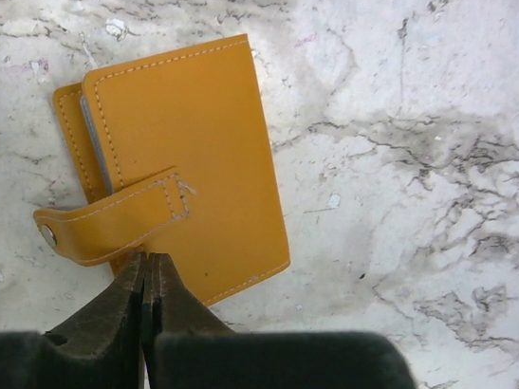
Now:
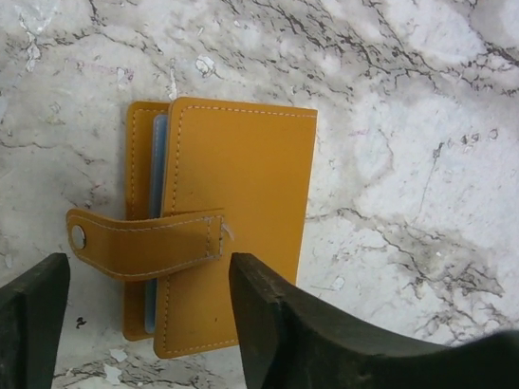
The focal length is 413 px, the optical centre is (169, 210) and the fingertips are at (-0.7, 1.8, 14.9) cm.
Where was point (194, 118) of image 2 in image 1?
[110, 88]
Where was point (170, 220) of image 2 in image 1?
[121, 195]
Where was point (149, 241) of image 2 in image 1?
[109, 221]
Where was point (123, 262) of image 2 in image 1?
[91, 248]
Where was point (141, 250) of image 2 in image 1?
[104, 231]
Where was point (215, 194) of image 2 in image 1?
[161, 155]
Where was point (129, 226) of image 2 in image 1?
[83, 213]
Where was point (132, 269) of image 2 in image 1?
[101, 252]
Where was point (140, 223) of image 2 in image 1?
[93, 206]
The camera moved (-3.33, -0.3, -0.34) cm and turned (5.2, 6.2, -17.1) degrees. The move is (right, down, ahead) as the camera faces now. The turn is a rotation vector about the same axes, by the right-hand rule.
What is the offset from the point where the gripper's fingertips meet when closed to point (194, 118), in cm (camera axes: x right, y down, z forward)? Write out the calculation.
In image 1: (110, 88)
Lens distortion: small
Without the rotation = (110, 88) rotated by (-5.2, -6.2, 17.1) degrees = (99, 107)
Disparity in x = 99 - 194 = -95 px
Pixels from centre = 99 - 169 = -70 px
Depth = (focal length * move right - pixels from centre * move ahead) / disparity = (413 * (-3.33) - (-70) * (-0.34)) / (-95) = (-1375.29 - 23.8) / (-95) = -1399.09 / (-95) = 14.7 cm
Right of the camera = (x - centre x) * depth / focal length = (194 - 169) * 14.7 / 413 = 0.9 cm
Down from the camera = (y - centre y) * depth / focal length = (118 - 210) * 14.7 / 413 = -3.3 cm
From the fingertips = (right, down, depth) - fingertips = (0.9, -3.3, 14.7) - (-0.7, 1.8, 14.9) = (1.6, -5.1, -0.2) cm
Between the fingers? no
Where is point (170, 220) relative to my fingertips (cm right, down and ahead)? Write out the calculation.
In image 1: (121, 195)
Lens distortion: small
Without the rotation = (121, 195) rotated by (-5.2, -6.2, 17.1) degrees = (77, 212)
Disparity in x = 77 - 170 = -93 px
Pixels from centre = 77 - 169 = -92 px
Depth = (focal length * move right - pixels from centre * move ahead) / disparity = (413 * (-3.33) - (-92) * (-0.34)) / (-93) = (-1375.29 - 31.28) / (-93) = -1406.57 / (-93) = 15.1 cm
Right of the camera = (x - centre x) * depth / focal length = (170 - 169) * 15.1 / 413 = 0.0 cm
Down from the camera = (y - centre y) * depth / focal length = (220 - 210) * 15.1 / 413 = 0.4 cm
From the fingertips = (right, down, depth) - fingertips = (0.0, 0.4, 15.1) - (-0.7, 1.8, 14.9) = (0.7, -1.4, 0.2) cm
Between the fingers? maybe
